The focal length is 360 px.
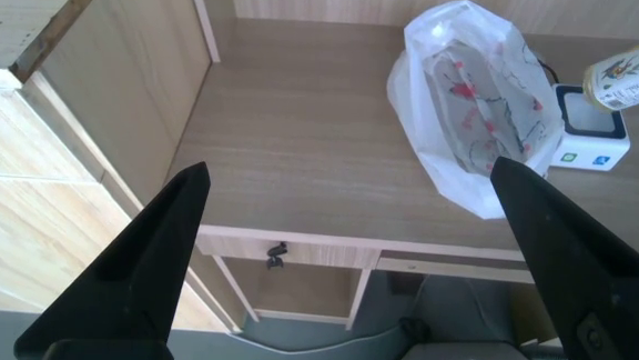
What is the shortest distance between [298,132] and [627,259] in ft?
1.61

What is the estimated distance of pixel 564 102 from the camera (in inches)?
20.37

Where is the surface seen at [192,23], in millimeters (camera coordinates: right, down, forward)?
(-192, -233, 552)

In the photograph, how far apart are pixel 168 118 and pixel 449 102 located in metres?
0.41

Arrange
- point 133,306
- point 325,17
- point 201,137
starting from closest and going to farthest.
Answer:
1. point 133,306
2. point 201,137
3. point 325,17

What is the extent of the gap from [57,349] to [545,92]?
1.785ft

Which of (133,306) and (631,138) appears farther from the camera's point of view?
(631,138)

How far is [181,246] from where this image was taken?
10.7cm

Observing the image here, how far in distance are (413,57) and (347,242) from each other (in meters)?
0.26

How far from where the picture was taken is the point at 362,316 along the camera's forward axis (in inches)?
41.70

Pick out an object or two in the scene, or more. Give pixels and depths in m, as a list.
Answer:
- counter (293, 147): 0.538 m

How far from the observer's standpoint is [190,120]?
564 mm

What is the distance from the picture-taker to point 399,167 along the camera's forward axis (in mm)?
522

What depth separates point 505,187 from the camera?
0.399 feet

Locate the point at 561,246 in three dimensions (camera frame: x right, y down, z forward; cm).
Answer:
(6.0, 1.6, 9.2)

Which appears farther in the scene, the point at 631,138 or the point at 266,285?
the point at 266,285

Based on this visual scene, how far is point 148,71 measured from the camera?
43.5 cm

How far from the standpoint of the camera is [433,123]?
1.579 ft
